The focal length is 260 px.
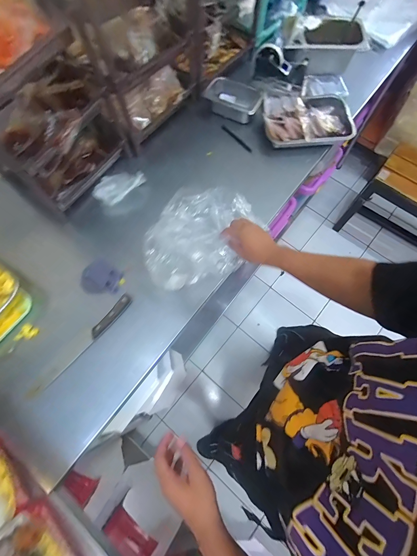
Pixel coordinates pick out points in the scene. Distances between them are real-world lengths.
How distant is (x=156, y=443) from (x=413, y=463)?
1276 millimetres

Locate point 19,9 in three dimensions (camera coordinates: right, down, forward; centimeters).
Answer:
(-33.5, -47.6, 46.9)

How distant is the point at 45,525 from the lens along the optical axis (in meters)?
0.477

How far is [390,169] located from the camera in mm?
1180

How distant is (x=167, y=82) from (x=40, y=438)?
37.91 inches

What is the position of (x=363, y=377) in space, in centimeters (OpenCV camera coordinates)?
(16.4, 10.5, 27.9)

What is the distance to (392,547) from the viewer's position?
17.7cm

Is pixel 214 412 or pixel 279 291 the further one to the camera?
pixel 279 291

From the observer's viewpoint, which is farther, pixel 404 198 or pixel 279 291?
pixel 279 291

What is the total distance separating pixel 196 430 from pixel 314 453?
43.76 inches

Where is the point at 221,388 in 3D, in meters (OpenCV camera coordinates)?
(0.063, 0.547, 1.303)

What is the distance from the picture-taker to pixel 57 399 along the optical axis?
627mm

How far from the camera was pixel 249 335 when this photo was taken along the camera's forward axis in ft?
4.540

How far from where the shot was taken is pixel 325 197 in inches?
64.47

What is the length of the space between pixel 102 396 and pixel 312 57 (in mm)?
1156

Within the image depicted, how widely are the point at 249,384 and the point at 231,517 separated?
0.507 metres

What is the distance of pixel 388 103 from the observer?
4.586ft

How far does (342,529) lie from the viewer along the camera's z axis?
0.211 metres

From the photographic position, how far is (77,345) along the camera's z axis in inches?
29.07

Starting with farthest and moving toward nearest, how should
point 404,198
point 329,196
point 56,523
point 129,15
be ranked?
point 329,196 > point 404,198 > point 129,15 > point 56,523

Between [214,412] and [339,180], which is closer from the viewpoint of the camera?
[214,412]

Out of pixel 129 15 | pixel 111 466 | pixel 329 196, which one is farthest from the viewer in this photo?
pixel 329 196

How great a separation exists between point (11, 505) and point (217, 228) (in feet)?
2.171
